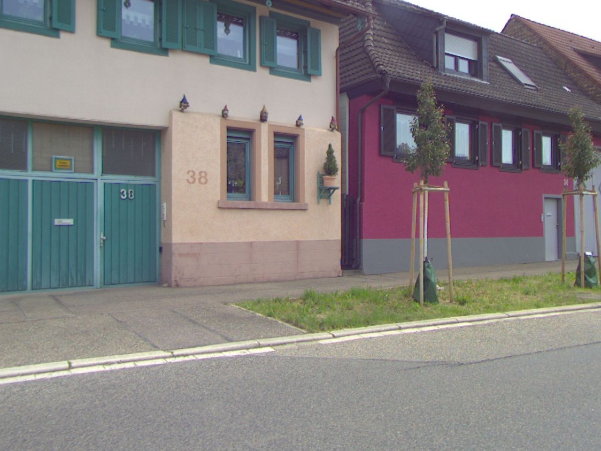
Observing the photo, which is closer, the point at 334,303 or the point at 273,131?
the point at 334,303

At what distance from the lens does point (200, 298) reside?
8176 mm

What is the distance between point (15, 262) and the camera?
864 cm

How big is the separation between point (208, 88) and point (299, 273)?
4.25 metres

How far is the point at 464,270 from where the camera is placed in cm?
1278

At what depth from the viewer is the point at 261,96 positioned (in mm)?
11211

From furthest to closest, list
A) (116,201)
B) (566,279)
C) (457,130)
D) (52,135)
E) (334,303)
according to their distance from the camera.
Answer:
(457,130) > (566,279) > (116,201) > (52,135) > (334,303)

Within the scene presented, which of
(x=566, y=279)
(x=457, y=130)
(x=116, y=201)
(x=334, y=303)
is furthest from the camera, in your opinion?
(x=457, y=130)

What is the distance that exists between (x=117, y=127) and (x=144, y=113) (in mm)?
614

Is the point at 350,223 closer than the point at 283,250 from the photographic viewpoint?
No

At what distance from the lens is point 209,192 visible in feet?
33.7

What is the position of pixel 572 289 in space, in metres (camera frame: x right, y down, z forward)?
(4.83, 1.10, 9.82)

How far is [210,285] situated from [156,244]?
55.5 inches

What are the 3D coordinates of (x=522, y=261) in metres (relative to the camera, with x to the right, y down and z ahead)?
(6.14, 0.96, 15.19)

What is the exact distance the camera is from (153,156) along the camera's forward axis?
10.1m

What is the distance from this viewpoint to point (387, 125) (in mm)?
13043

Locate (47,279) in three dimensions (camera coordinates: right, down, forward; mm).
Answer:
(-4421, 904, 8924)

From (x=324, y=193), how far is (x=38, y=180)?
599 centimetres

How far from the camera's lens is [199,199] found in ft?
33.3

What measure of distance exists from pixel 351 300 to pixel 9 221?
581 centimetres

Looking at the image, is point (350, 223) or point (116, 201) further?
point (350, 223)

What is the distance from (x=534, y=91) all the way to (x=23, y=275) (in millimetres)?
15763

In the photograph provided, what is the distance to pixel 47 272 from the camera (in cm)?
892
